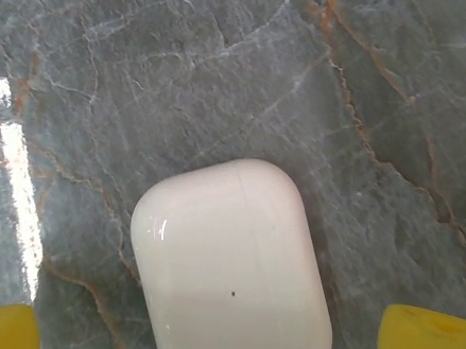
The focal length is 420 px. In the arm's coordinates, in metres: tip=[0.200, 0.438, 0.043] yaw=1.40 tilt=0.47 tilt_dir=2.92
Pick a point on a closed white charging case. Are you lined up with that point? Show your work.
Closed white charging case: pixel (229, 278)
Where the gripper would land: (207, 314)
Offset right in the image ≈ 0.005 m
Offset up in the image ≈ 0.009 m
Image right, in the arm's axes = (cos(yaw), sin(yaw)) = (cos(1.40), sin(1.40)) = (0.170, 0.985)
Image up, in the arm's axes = (-sin(yaw), cos(yaw)) = (-0.985, 0.170)
Move = offset right · image right + offset up · image up = 0.005 · (0.170, 0.985) + 0.009 · (-0.985, 0.170) = (-0.008, 0.006) m
Goal = tip + move = (0.200, 0.438) + (-0.008, 0.006) = (0.192, 0.444) m
Length of the move = √((-0.008)² + 0.006²) = 0.010 m
Lined up (within 0.02 m)? 0.010 < 0.02, so yes
